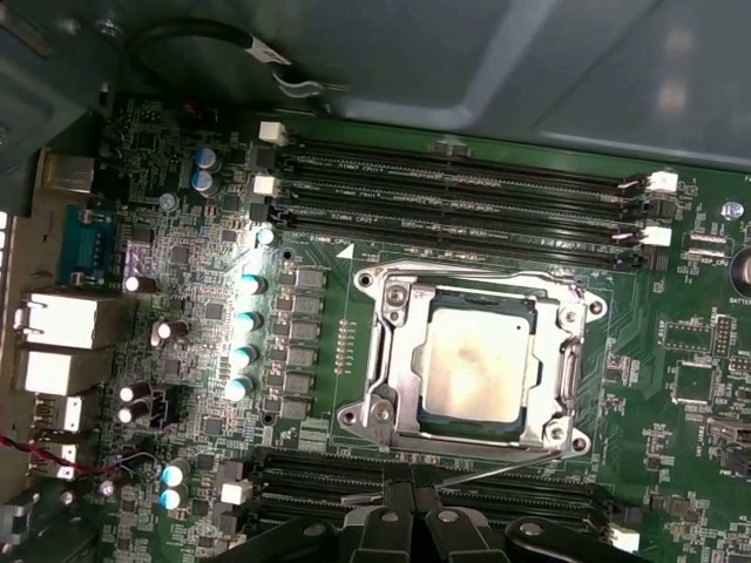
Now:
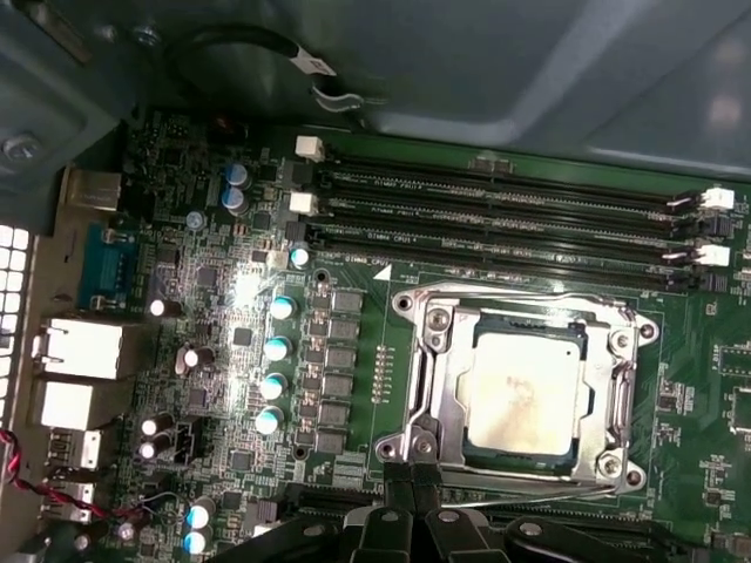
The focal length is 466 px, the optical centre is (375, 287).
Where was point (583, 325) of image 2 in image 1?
[534, 301]
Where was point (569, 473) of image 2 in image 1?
[518, 439]
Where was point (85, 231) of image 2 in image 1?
[63, 212]
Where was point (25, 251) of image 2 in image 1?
[4, 231]
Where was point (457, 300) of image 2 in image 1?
[414, 278]
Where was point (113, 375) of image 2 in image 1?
[89, 346]
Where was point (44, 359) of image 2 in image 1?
[25, 330]
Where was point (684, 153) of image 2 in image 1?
[632, 137]
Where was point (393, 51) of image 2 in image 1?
[342, 41]
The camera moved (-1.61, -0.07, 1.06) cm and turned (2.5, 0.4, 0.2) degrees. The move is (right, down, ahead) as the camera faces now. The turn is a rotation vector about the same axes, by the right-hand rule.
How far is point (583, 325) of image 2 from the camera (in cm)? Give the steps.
Match in image 1: (534, 301)
Lens distortion: small
With the camera's turn undone = (534, 301) rotated by (-2.5, -0.4, -0.2) degrees = (531, 321)
Parallax in x = 531 - 583 = -52 px
Pixels from centre = 531 - 375 = 156 px
Depth = (focal length * move right - pixels from centre * move ahead) / parallax = (466 * (-1.61) - 156 * 1.06) / (-52) = (-750.26 - 165.36) / (-52) = -915.62 / (-52) = 17.6 cm
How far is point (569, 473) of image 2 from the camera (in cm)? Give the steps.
Match in image 1: (518, 439)
Lens distortion: small
With the camera's turn undone = (518, 439) rotated by (-2.5, -0.4, -0.2) degrees = (517, 461)
Parallax in x = 517 - 569 = -52 px
Pixels from centre = 517 - 375 = 142 px
Depth = (focal length * move right - pixels from centre * move ahead) / parallax = (466 * (-1.61) - 142 * 1.06) / (-52) = (-750.26 - 150.52) / (-52) = -900.78 / (-52) = 17.3 cm
